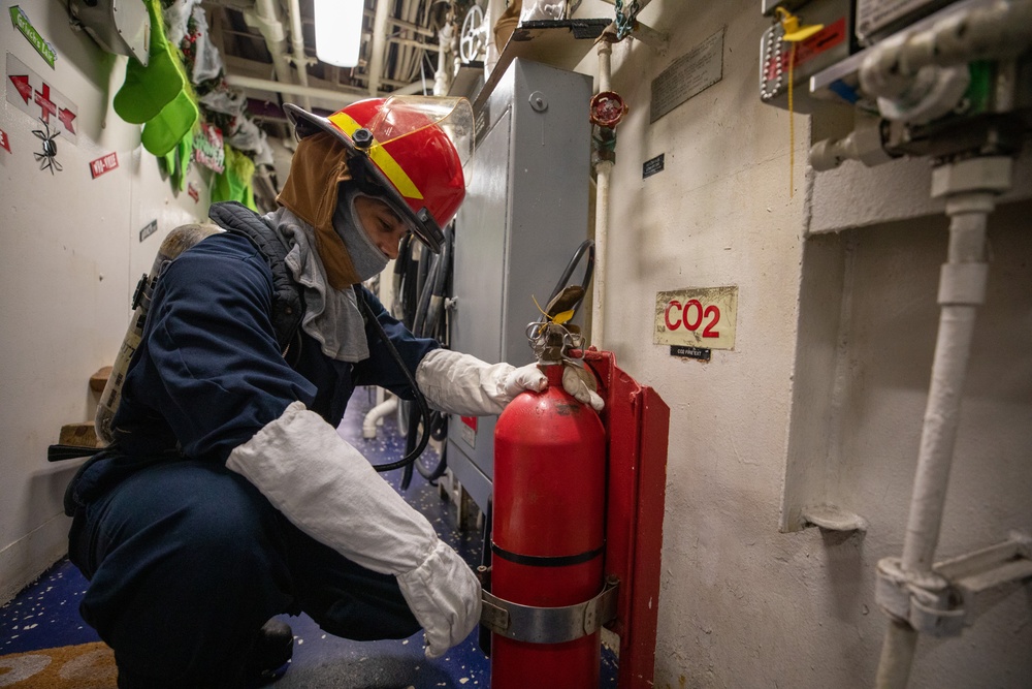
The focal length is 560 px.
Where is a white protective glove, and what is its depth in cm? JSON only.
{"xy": [360, 520], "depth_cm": 72.9}
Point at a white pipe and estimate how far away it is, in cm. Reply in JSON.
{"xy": [601, 214], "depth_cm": 117.0}
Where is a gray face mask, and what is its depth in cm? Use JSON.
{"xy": [357, 236], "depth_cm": 99.7}
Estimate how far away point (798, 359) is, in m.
0.815
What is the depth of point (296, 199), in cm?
99.0
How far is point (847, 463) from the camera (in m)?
0.805
